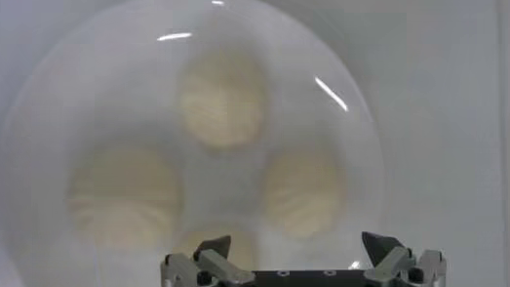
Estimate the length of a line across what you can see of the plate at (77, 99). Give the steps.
Actual size ≈ 31.7 cm
Edges: (3, 228), (357, 87)
Size in pixels = √((357 - 3)² + (228 - 87)²) = 381 px
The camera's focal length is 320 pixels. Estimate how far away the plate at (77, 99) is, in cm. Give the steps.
Distance = focal length · actual size / size in pixels = 320 · 31.7 / 381 = 26.6 cm
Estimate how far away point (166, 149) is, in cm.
28.0
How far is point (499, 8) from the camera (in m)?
0.433
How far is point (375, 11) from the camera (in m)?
0.371
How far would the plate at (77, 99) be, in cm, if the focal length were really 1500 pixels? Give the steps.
Distance = focal length · actual size / size in pixels = 1500 · 31.7 / 381 = 124.8 cm
